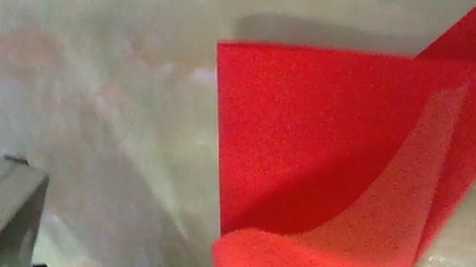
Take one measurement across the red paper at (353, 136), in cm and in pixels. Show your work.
Real size ≈ 7.5 cm
Endpoints: (219, 45), (455, 206)
Size in the image = sqrt((455 - 219)^2 + (206 - 45)^2) = 286 px
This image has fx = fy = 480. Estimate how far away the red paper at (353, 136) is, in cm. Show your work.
Distance = focal length * real size / size in the image = 480 * 7.5 / 286 = 12.6 cm
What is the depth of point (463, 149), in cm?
10.1
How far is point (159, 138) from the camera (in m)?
0.183
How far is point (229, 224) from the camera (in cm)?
15.4
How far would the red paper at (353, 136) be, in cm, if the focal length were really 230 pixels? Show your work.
Distance = focal length * real size / size in the image = 230 * 7.5 / 286 = 6.0 cm
